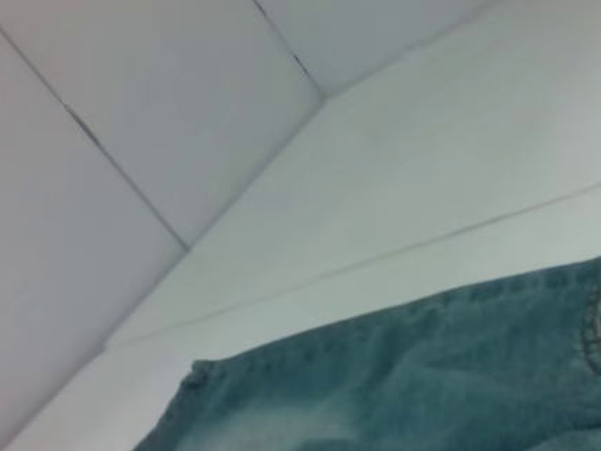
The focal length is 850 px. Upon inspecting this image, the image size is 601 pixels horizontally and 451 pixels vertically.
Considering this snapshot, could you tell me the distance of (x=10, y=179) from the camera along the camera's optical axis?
1015 mm

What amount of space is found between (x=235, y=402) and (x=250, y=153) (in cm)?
67.7

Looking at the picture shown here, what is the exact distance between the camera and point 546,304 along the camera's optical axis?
39.2cm

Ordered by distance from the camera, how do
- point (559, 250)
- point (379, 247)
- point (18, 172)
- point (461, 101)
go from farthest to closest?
point (18, 172) → point (461, 101) → point (379, 247) → point (559, 250)

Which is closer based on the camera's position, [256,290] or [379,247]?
[379,247]

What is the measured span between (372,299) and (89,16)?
68.6 centimetres

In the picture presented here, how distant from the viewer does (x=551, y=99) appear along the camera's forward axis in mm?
704

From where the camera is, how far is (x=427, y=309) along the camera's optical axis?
49.4 centimetres

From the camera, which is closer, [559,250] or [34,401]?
[559,250]

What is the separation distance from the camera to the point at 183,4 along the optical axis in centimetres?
121.2

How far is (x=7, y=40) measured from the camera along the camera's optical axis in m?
1.045

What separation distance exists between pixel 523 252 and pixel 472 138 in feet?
0.862

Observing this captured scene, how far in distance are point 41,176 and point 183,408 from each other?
1.574 feet

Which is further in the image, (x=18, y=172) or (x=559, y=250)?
(x=18, y=172)

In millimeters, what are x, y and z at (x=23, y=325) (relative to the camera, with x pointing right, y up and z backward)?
(-316, -115, -989)

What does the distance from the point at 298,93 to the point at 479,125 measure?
585 millimetres

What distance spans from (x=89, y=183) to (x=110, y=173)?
0.032 meters

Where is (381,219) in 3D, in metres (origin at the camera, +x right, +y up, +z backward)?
(0.070, 0.005, -0.735)

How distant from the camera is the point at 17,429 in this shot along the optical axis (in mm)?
961

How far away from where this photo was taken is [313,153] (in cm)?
113.6

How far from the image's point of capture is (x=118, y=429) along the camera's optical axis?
2.405 feet

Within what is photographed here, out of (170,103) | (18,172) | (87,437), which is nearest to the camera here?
(87,437)

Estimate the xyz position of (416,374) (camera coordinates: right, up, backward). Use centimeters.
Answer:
(5.5, -7.1, -40.1)
